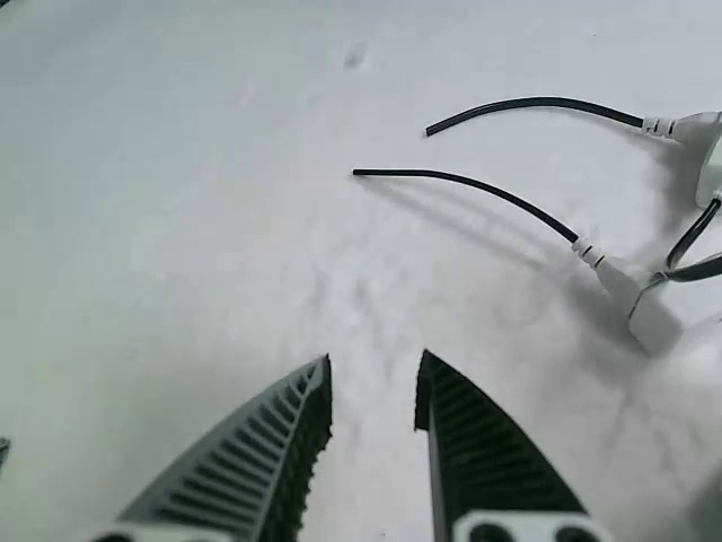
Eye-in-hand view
Can you tell if the point at (220, 466) is closer to the camera than the point at (289, 140)? Reply YES or NO. YES.
Is it the case that the point at (46, 219) lies farther from the camera than the point at (380, 424)? Reply YES or NO. YES.
Is the point at (448, 158) less than 100 millimeters out from the lens? Reply YES or NO. NO.
how far away is the point at (267, 201) from the point at (448, 158)
(in mm) Number only. 89
Let me know the depth of the point at (421, 221). (in mm) Number only. 231
Please tell me the depth of the point at (267, 201) as seen from the camera. (in mm) Number only. 247
In three-dimensional space, how far apart are the point at (46, 219) and the point at (220, 466) in mm? Number only. 221
